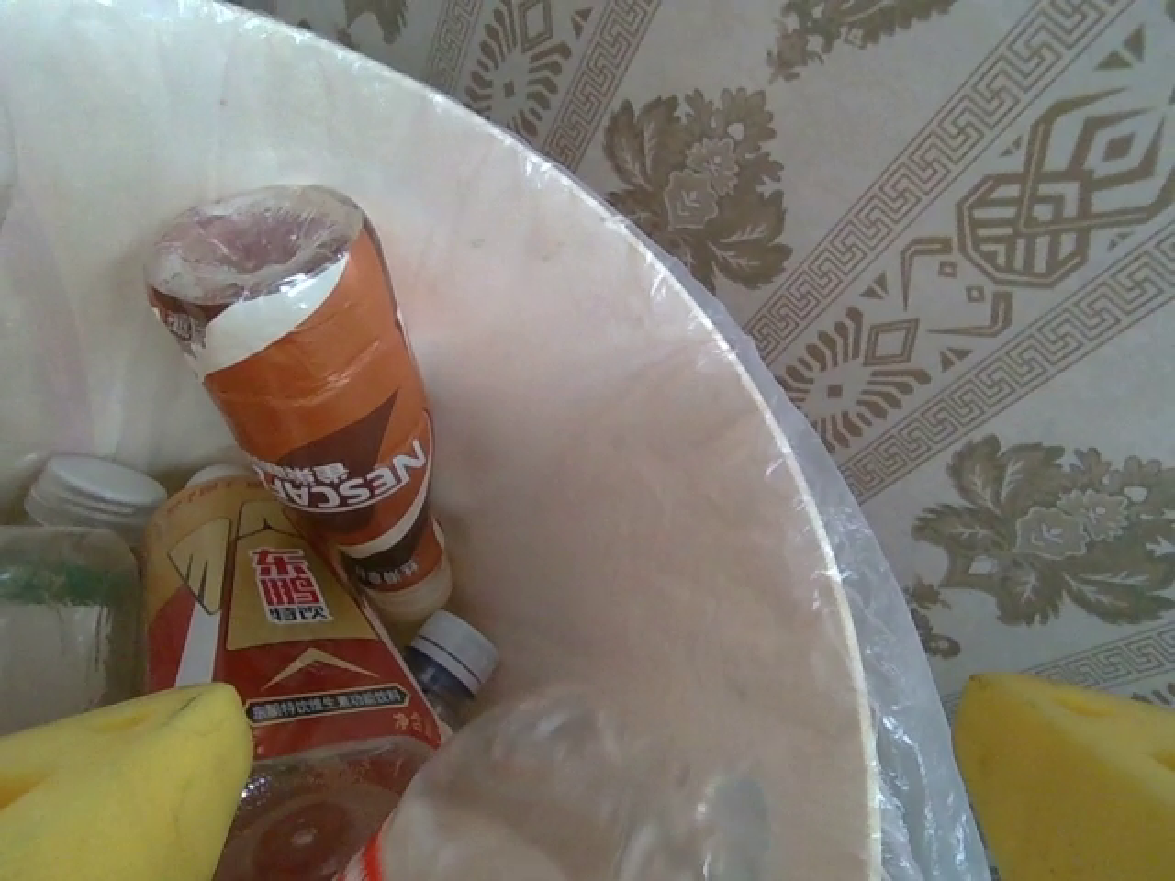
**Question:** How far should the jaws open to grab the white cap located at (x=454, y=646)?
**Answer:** 1.7 cm

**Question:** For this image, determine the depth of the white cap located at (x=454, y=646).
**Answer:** 26.6 cm

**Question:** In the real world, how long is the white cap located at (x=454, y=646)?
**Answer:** 3.1 cm

